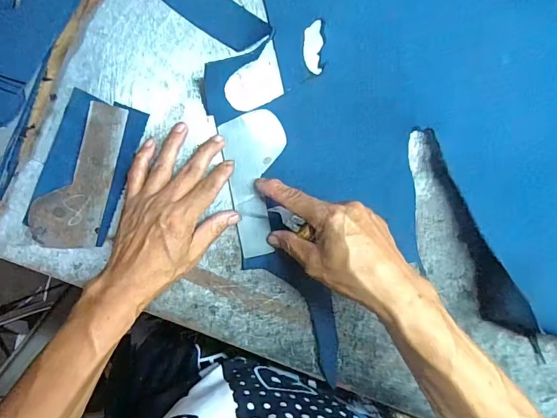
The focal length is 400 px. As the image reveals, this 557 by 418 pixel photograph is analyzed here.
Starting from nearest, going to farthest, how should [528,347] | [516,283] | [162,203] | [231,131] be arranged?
1. [162,203]
2. [231,131]
3. [516,283]
4. [528,347]

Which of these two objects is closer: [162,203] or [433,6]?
[162,203]

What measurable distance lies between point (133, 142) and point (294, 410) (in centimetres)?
27.9

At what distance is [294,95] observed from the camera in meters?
0.396

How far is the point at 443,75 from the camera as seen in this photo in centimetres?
42.4

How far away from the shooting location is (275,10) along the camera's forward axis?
1.262 feet

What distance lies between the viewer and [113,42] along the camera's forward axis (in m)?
0.352

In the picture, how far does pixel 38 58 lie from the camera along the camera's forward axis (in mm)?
333

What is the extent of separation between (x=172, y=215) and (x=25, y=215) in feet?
0.479

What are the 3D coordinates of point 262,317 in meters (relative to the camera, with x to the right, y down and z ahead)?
(-0.018, 0.113, 0.412)

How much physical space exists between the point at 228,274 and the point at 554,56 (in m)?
0.414

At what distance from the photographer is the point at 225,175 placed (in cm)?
37.2

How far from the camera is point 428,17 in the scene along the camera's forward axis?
16.46 inches

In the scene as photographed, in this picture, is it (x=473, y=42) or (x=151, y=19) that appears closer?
(x=151, y=19)

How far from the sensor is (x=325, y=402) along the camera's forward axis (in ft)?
1.196

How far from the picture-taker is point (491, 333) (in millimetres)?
467

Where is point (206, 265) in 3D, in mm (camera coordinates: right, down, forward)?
(-74, 57, 394)

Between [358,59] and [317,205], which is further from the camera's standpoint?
[358,59]

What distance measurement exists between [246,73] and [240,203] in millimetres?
127

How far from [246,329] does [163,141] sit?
0.683 ft

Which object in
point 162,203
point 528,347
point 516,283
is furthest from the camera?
point 528,347

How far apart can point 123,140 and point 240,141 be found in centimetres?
11.2

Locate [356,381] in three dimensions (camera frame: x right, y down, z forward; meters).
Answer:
(0.082, 0.185, 0.436)
